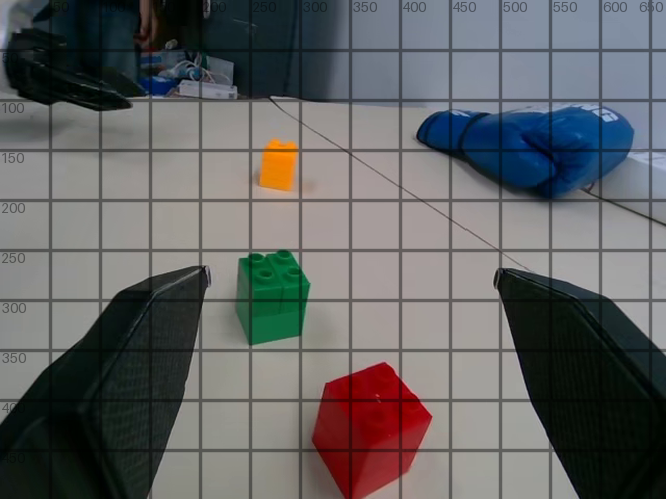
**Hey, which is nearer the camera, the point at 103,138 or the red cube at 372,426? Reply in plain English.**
Of the two, the point at 103,138 and the red cube at 372,426, the one nearest the camera is the red cube at 372,426.

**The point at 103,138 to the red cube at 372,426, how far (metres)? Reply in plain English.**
A string stretched from the point at 103,138 to the red cube at 372,426 would measure 0.396 meters.

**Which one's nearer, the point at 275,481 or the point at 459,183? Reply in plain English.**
Looking at the point at 275,481 and the point at 459,183, the camera sits closer to the point at 275,481.

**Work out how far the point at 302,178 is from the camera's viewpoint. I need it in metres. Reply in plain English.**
The point at 302,178 sits 0.415 meters from the camera.

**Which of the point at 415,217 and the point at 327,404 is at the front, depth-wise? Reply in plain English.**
Of the point at 415,217 and the point at 327,404, the camera is closer to the point at 327,404.

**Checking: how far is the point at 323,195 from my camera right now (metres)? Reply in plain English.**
The depth of the point at 323,195 is 0.385 meters.

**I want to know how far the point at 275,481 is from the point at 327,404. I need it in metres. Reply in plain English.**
Measured in 3D, the distance from the point at 275,481 to the point at 327,404 is 0.038 meters.

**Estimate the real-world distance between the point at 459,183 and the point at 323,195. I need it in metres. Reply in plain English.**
The point at 459,183 and the point at 323,195 are 0.192 meters apart.

